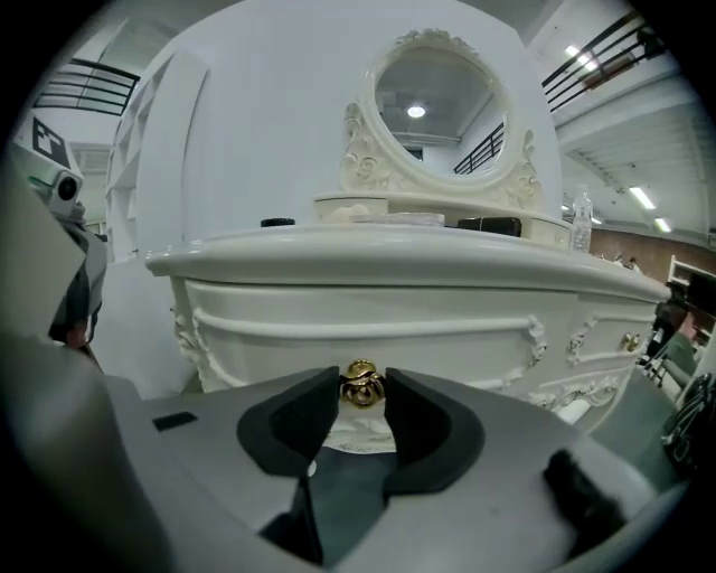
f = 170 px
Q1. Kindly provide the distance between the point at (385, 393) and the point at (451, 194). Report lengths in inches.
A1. 20.4 inches

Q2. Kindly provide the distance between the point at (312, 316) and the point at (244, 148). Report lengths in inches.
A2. 30.7 inches

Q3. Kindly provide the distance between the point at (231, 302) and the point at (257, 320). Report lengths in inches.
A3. 1.0 inches

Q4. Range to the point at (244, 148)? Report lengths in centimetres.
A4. 45.9 centimetres

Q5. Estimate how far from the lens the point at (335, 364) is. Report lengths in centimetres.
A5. 11.2 centimetres

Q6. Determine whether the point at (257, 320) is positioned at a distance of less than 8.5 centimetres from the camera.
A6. no

